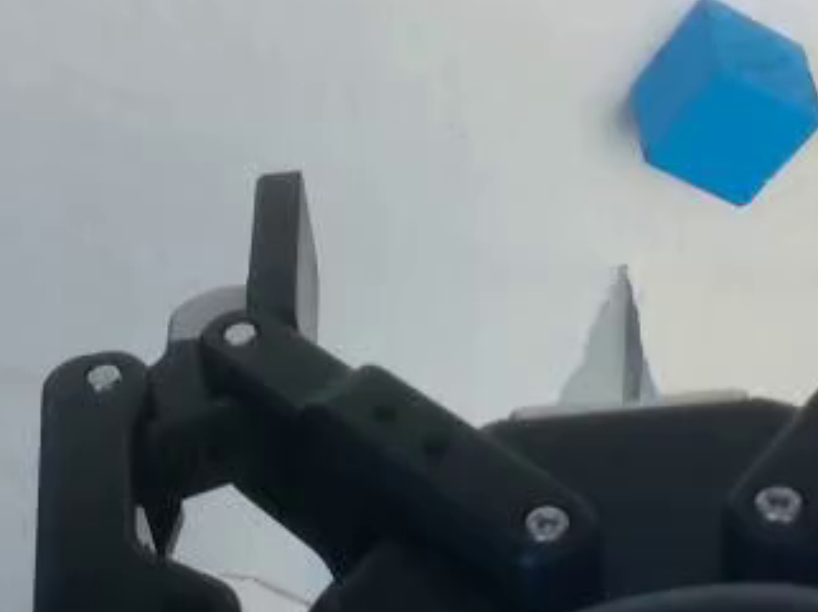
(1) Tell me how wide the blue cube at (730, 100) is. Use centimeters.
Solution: 6.9 centimeters.
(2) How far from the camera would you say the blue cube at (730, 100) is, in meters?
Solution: 0.571 meters.
